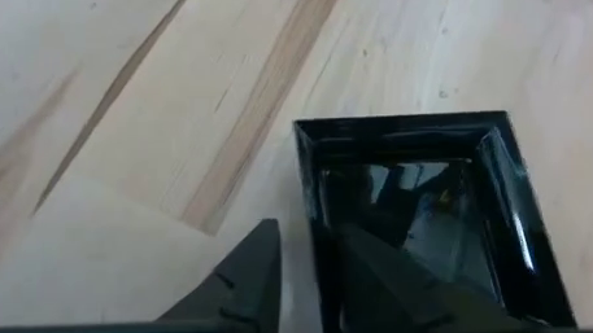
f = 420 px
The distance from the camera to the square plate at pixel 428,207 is 112 millimetres.
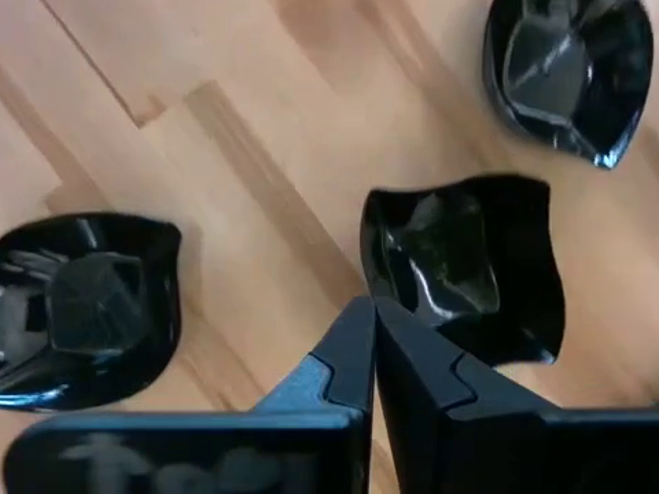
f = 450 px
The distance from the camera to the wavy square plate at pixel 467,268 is 227 millimetres.
